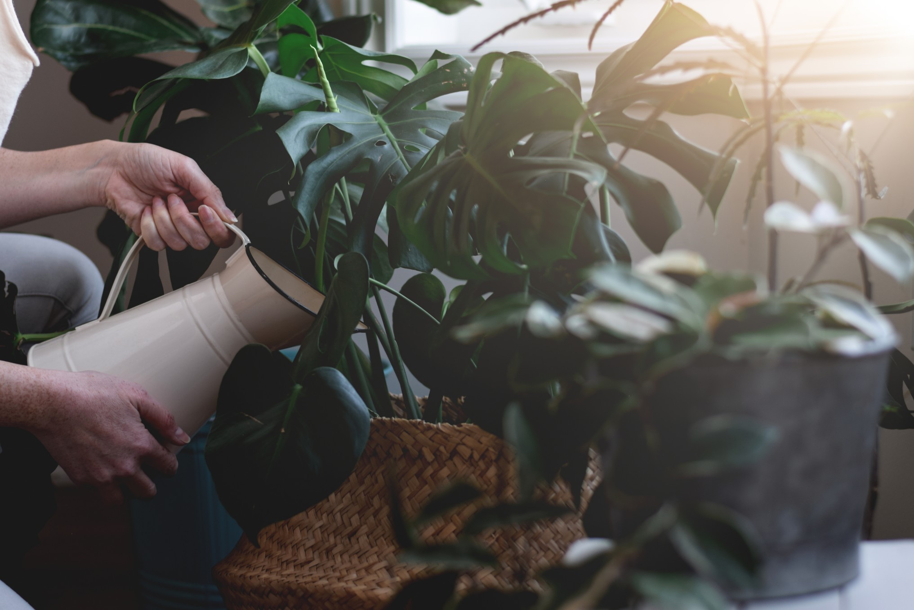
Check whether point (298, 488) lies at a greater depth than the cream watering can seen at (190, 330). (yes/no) No.
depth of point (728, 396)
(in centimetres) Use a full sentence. The camera sees point (728, 396) at a depth of 51.5 centimeters.
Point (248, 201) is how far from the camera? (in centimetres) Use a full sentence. Point (248, 201) has a depth from the camera of 104.4 centimeters.
